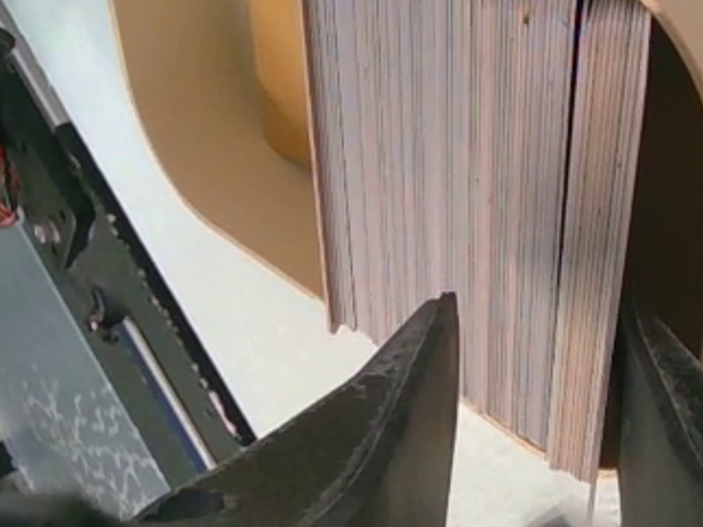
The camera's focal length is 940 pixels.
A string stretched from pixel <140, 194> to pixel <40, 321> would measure 23.4 cm.
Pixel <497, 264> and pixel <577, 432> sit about 3.2 cm from each other.
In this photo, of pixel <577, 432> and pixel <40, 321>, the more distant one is pixel <40, 321>.
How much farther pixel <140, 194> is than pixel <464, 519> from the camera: 11.5 cm.
